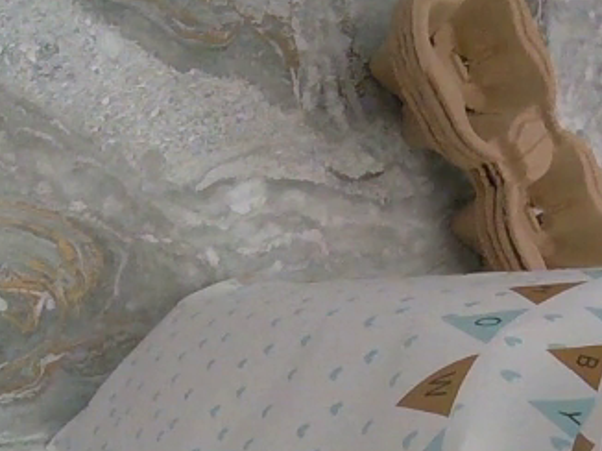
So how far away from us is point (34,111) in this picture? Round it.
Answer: Close to 12 in.
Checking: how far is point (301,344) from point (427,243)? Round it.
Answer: Straight line: 9 in.
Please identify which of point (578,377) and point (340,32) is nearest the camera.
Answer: Point (578,377) is nearer the lens.
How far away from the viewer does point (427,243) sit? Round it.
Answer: 17 in or so.
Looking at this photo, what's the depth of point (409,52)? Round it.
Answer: Looks like 15 in.
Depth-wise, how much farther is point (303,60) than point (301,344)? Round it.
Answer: 7 in, approximately.
